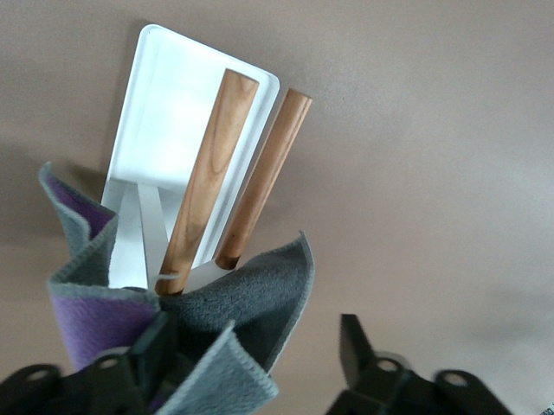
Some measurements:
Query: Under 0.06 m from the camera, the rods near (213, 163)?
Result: Nope.
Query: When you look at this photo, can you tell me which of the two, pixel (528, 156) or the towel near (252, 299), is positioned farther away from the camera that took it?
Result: Pixel (528, 156).
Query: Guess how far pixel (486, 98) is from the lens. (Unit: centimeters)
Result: 36.7 cm.
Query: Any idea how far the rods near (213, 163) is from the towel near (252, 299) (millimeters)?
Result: 92 mm.
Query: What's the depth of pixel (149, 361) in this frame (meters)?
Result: 0.123 m.
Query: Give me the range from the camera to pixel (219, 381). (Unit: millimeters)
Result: 143 mm.
